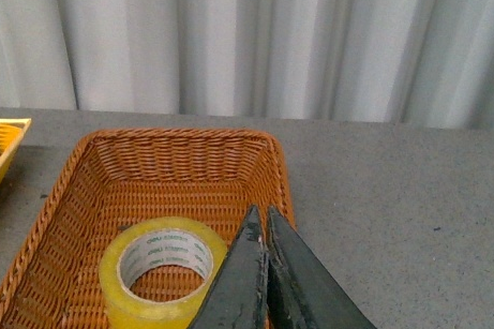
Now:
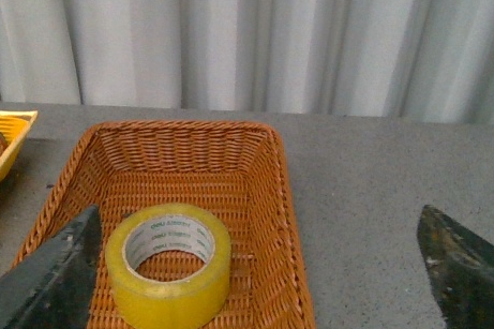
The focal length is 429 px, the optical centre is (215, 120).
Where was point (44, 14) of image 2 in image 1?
[38, 18]
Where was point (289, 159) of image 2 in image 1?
[290, 167]
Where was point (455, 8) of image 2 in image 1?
[459, 11]
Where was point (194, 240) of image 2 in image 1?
[192, 255]
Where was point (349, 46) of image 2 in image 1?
[351, 50]
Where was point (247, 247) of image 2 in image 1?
hidden
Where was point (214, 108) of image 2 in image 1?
[213, 114]
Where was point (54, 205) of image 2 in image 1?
[46, 219]
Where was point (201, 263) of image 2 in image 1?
[200, 278]
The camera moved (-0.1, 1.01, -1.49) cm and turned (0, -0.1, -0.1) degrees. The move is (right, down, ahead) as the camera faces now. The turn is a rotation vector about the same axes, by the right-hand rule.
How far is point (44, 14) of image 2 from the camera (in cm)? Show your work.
In image 1: (38, 18)
Lens distortion: small
Corrected for the turn = (38, 18) rotated by (0, 0.1, 0.1) degrees = (39, 18)
Disparity in x = 39 - 44 = -5 px, too small to triangulate
Estimated depth ≈ 64.0 cm
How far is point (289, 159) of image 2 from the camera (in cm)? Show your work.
In image 1: (290, 167)
Lens distortion: small
Corrected for the turn = (290, 167) rotated by (0, 0.1, 0.1) degrees = (291, 167)
Disparity in y = 167 - 159 = 8 px, too small to triangulate
Estimated depth ≈ 60.1 cm
